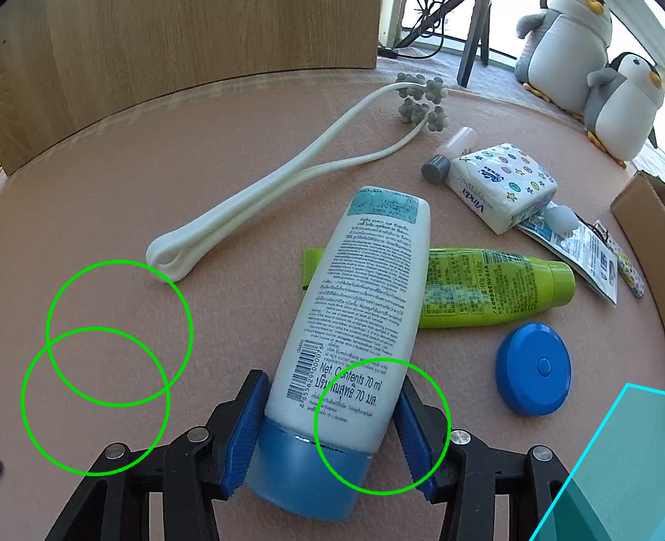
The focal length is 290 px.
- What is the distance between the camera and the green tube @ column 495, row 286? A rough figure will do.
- Approximately 137 mm.
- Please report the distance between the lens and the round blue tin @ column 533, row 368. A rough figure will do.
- Approximately 115 mm.
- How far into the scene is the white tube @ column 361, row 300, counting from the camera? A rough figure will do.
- Approximately 105 mm.
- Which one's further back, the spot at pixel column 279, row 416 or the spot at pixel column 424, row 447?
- The spot at pixel column 279, row 416.
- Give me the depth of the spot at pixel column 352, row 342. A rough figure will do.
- Approximately 98 mm.
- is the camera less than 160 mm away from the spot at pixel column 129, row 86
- No.
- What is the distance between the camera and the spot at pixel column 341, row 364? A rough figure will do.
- Approximately 95 mm.
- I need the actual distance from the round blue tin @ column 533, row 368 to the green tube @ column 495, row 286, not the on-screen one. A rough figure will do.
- Approximately 47 mm.
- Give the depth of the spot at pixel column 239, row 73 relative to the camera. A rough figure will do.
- Approximately 267 mm.
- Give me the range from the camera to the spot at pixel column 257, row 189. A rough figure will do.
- Approximately 146 mm.
